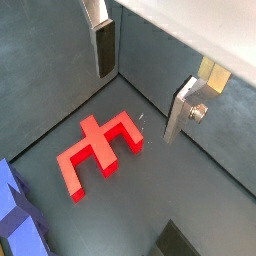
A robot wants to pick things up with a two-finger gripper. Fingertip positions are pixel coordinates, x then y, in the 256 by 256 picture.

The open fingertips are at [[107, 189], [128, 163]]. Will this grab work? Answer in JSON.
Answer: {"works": false, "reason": "slips"}

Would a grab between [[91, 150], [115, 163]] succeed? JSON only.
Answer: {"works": false, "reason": "too_narrow"}

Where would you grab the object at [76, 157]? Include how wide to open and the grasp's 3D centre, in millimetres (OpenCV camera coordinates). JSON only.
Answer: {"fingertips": [[85, 168], [116, 141]], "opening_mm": 76, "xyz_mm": [-47, 39, 321]}

